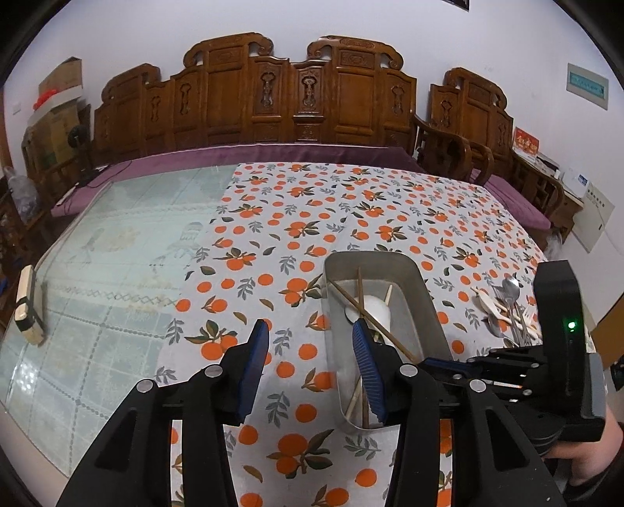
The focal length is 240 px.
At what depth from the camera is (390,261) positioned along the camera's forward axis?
0.309m

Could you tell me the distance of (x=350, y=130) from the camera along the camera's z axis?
1.126m

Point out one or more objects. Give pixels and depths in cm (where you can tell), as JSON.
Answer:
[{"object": "purple cushion strip", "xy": [233, 154], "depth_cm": 100.1}, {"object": "carved wooden armchair", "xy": [460, 152], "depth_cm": 69.4}, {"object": "white wall", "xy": [312, 23]}, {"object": "orange-print cloth", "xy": [351, 206], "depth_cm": 48.0}, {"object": "pale framed panel", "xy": [587, 87]}]

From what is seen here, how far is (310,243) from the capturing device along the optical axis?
0.390m

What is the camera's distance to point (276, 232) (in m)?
0.407

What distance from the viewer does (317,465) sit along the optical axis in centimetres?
16.8

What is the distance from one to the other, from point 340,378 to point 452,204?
0.535 meters

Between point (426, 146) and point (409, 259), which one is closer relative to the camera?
point (409, 259)

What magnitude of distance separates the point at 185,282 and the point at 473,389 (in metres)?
0.351

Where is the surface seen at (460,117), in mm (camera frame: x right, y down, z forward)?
(905, -897, 1039)

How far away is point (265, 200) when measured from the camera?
1.580 ft

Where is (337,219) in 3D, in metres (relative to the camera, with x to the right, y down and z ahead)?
(0.048, -0.086, 0.443)

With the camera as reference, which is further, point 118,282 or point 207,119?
point 207,119

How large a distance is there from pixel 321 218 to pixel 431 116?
3.995 ft

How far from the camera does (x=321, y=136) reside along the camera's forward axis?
1.141 metres

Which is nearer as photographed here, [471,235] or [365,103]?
[471,235]

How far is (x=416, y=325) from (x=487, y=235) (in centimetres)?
36.0

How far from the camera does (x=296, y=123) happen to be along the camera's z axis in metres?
1.103
